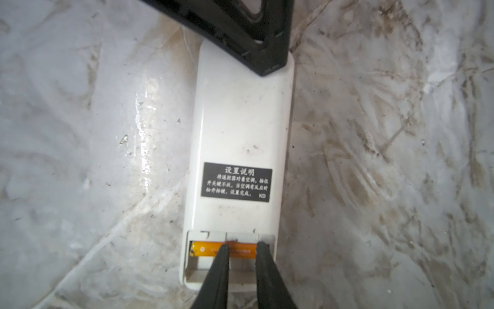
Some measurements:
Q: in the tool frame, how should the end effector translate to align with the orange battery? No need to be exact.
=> 2 centimeters to the left, 0 centimeters up
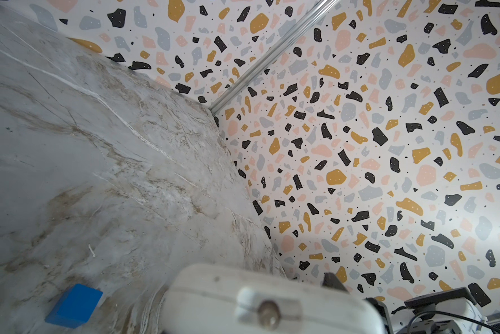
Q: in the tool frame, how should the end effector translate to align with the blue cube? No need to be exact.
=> 20 centimeters to the left, 12 centimeters down
